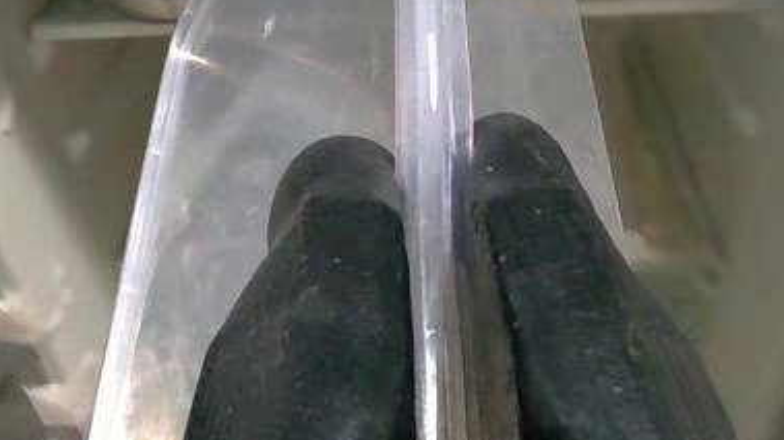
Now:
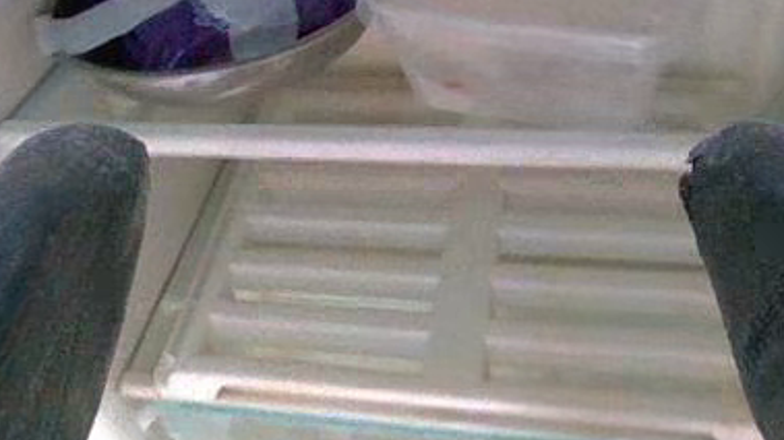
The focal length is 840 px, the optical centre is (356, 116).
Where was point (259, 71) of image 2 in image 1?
out of view
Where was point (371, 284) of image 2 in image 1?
hidden
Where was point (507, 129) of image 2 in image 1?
out of view
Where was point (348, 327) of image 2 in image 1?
hidden
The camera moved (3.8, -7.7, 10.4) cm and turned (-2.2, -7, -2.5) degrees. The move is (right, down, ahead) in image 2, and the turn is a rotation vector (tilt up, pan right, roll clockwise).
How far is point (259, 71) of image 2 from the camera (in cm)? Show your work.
Same point in image 1: out of view, so can't triangulate
Estimated depth ≈ 31.1 cm
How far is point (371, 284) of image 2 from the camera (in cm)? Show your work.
Same point in image 1: hidden, so can't triangulate
Estimated depth ≈ 43.7 cm
